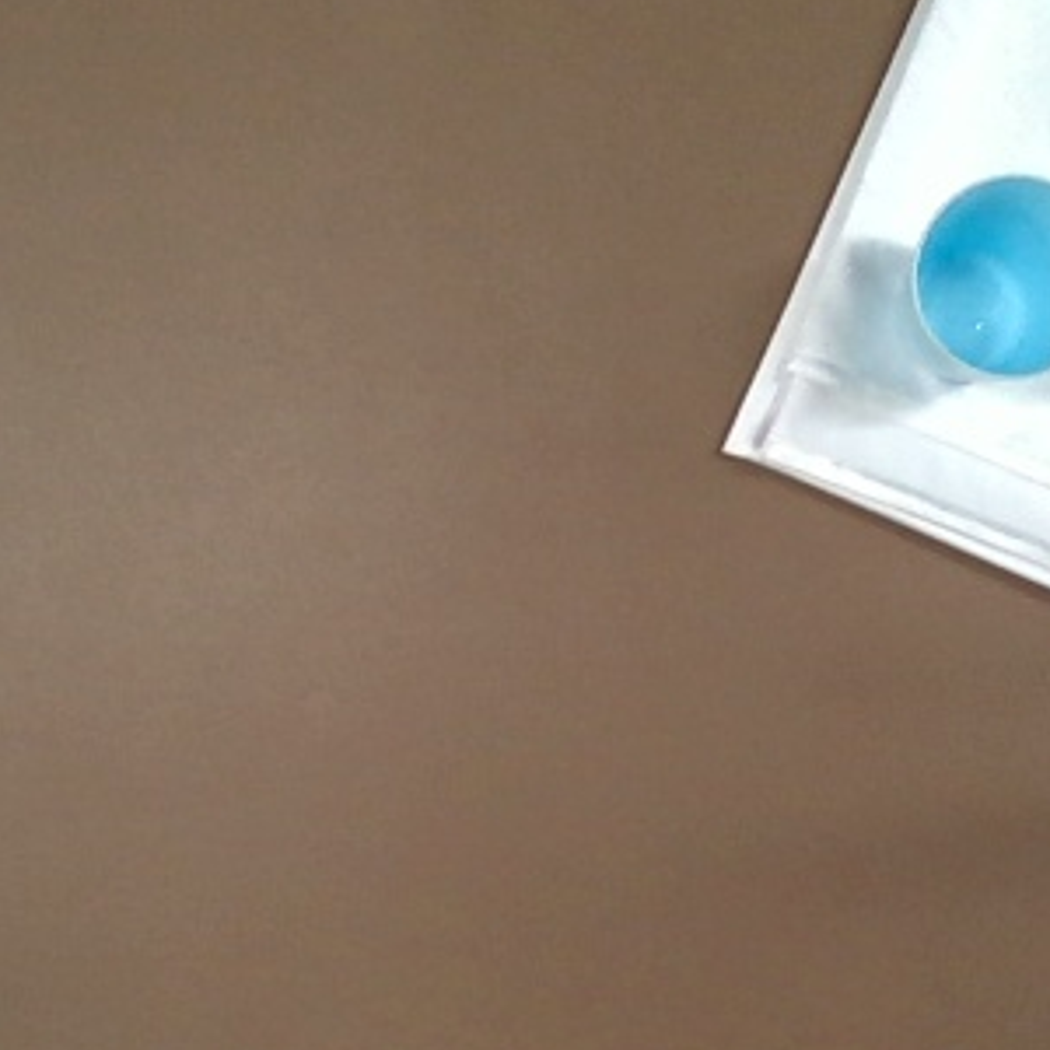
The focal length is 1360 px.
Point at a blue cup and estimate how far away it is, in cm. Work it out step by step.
Position in the image: (1013, 260)
Edges: (1013, 176), (1013, 376)
Apparent size = 376 - 176 = 200 px
Real size ≈ 7.9 cm
Distance from the camera = focal length * real size / apparent size = 1360 * 7.9 / 200 = 53.7 cm
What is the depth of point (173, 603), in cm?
61.4
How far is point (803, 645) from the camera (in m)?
0.612
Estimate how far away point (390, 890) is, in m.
0.628
